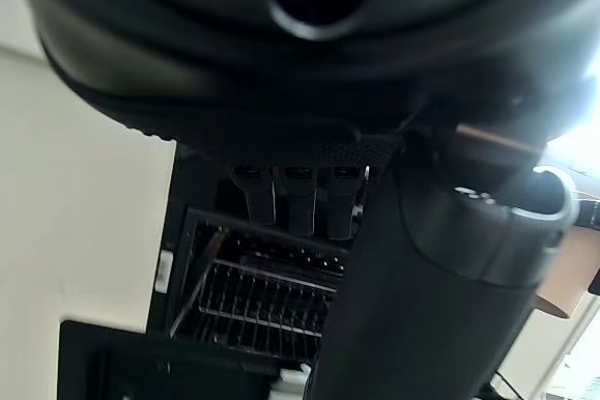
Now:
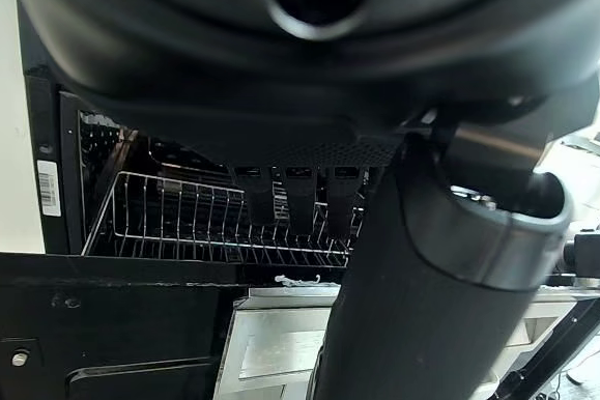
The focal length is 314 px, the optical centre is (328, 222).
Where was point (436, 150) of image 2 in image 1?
on the gripper
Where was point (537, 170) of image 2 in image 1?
on the gripper
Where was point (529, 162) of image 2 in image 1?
on the gripper
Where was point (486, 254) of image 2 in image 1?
on the gripper
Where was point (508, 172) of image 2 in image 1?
on the gripper
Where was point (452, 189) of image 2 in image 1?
on the gripper
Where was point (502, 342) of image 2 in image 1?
on the gripper
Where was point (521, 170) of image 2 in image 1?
on the gripper
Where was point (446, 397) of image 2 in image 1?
on the gripper
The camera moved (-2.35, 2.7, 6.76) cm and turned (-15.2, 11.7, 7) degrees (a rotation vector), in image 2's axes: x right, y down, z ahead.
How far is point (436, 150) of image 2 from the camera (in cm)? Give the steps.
Match in image 1: it moves with the camera, so can't triangulate
Depth ≈ 6.1 cm
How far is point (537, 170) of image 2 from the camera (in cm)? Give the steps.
Match in image 1: it moves with the camera, so can't triangulate
Depth ≈ 6.8 cm
